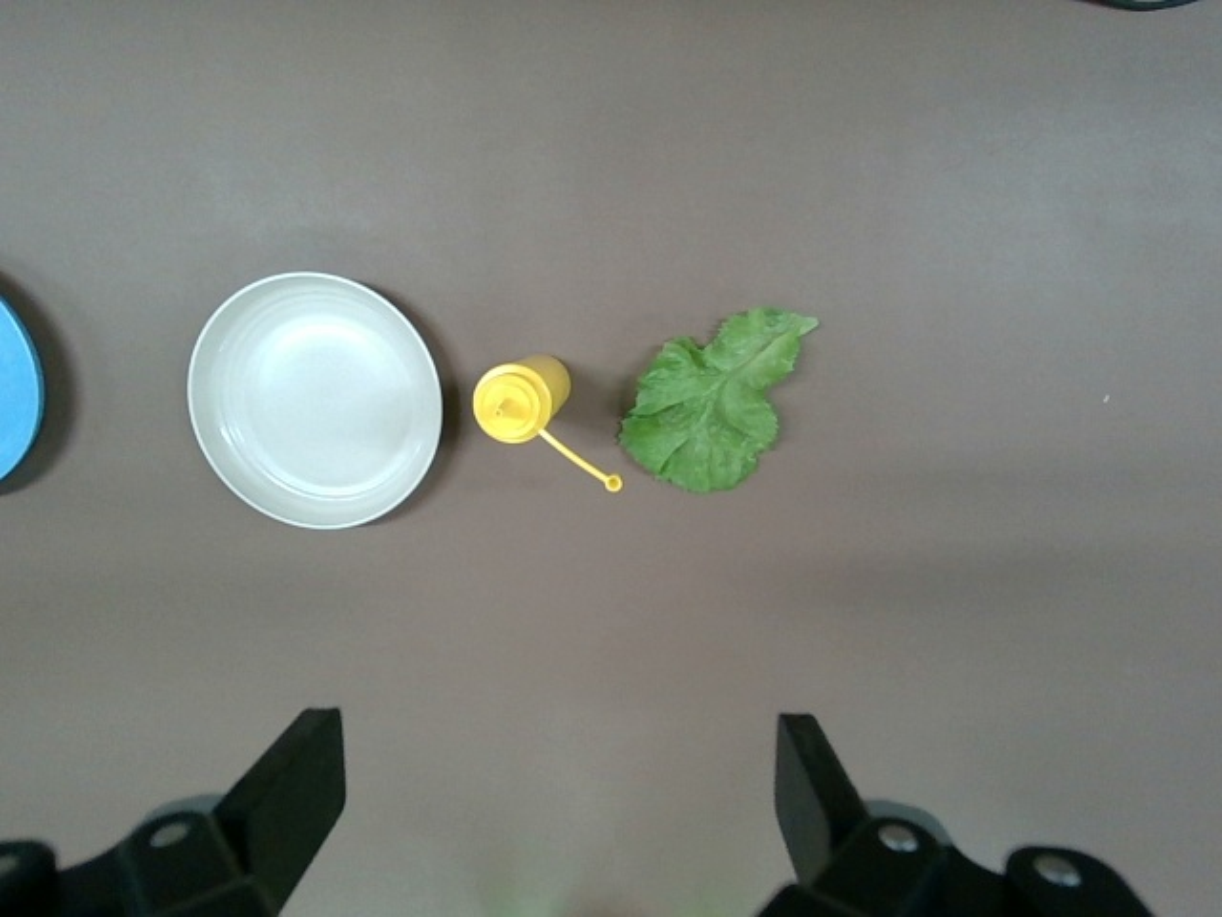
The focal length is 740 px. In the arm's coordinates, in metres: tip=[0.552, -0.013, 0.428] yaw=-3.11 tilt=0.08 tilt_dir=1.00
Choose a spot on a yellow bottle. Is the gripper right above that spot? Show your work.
Yellow bottle: pixel (520, 396)
Where the gripper would land: (620, 440)
Gap right in the picture ~ -0.054 m
Gap up in the picture ~ 0.049 m
Picture right, in the arm's axes = (cos(yaw), sin(yaw)) = (cos(-3.11), sin(-3.11)) = (-1.000, -0.032)
Picture up, in the arm's axes = (-sin(yaw), cos(yaw)) = (0.032, -1.000)
Move = gap right * picture right + gap up * picture up = -0.054 * (-1.000, -0.032) + 0.049 * (0.032, -1.000) = (0.056, -0.047) m
Target = tip + move = (0.552, -0.013) + (0.056, -0.047) = (0.608, -0.060) m
Length of the move = sqrt(0.056**2 + (-0.047)**2) = 0.073 m
Lined up (within 0.02 m)? 0.073 >= 0.02, so no
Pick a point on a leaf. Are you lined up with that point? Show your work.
Leaf: pixel (697, 428)
Where the gripper would land: (620, 440)
Gap right in the picture ~ 0.061 m
Gap up in the picture ~ 0.009 m
Picture right, in the arm's axes = (cos(yaw), sin(yaw)) = (cos(-3.11), sin(-3.11)) = (-1.000, -0.032)
Picture up, in the arm's axes = (-sin(yaw), cos(yaw)) = (0.032, -1.000)
Move = gap right * picture right + gap up * picture up = 0.061 * (-1.000, -0.032) + 0.009 * (0.032, -1.000) = (-0.061, -0.011) m
Target = tip + move = (0.552, -0.013) + (-0.061, -0.011) = (0.491, -0.024) m
Length of the move = sqrt((-0.061)**2 + (-0.011)**2) = 0.062 m
Lined up (within 0.02 m)? 0.062 >= 0.02, so no
